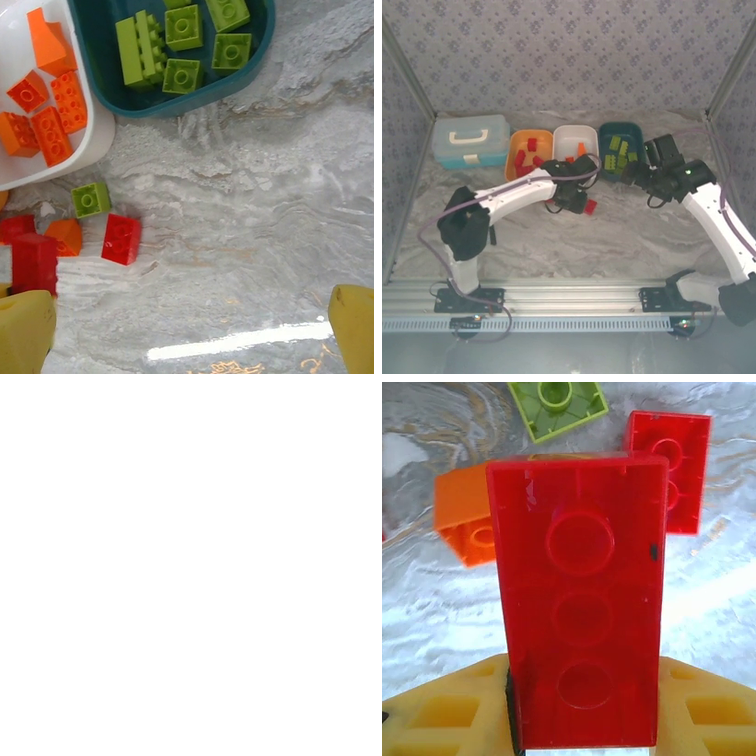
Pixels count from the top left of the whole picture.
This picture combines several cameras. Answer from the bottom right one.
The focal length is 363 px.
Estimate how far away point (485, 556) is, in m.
0.156
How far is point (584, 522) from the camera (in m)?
0.065
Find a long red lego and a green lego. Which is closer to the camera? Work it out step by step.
Long red lego: pixel (583, 606), depth ~ 7.0 cm
Green lego: pixel (552, 385), depth ~ 14.1 cm
Depths: 7.0 < 14.1
Closer to the camera: long red lego
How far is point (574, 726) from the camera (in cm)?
7.7
